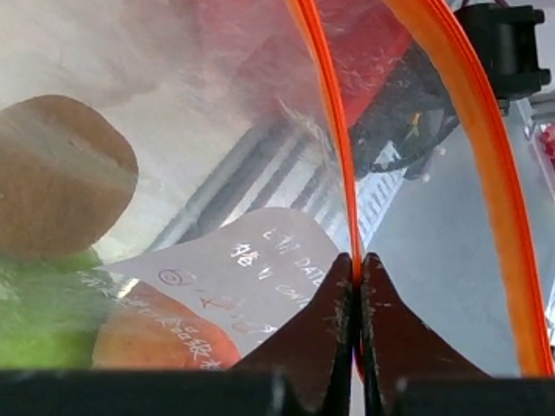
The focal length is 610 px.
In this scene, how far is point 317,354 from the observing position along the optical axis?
0.086m

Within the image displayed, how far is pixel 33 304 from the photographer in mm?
323

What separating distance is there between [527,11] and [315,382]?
17.96 inches

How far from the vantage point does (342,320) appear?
101mm

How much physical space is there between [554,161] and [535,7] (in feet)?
0.790

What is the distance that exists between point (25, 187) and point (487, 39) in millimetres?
341

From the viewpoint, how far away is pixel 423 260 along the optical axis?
59.7 centimetres

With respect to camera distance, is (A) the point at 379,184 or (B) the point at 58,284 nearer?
(B) the point at 58,284

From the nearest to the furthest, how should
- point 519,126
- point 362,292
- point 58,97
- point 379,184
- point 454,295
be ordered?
1. point 362,292
2. point 58,97
3. point 379,184
4. point 454,295
5. point 519,126

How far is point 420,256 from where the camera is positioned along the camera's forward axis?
59.3cm

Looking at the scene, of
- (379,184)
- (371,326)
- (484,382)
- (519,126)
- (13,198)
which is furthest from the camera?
(519,126)

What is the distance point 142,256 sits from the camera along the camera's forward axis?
0.371 m

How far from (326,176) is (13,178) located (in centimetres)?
24.1

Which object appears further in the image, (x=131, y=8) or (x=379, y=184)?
(x=379, y=184)

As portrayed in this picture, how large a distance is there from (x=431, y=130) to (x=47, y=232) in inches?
15.83

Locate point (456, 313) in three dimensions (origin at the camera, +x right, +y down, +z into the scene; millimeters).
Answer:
(193, 114, 640)

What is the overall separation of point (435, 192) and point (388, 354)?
559mm

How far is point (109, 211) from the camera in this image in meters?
0.355

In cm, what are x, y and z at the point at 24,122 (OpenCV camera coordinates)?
(-12.7, -4.4, 32.8)

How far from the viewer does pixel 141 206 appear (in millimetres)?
381

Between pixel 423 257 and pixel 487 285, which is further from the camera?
pixel 487 285

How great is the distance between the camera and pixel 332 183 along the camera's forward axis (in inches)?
19.26

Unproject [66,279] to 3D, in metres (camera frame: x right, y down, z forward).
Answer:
(-0.108, 0.037, 0.335)
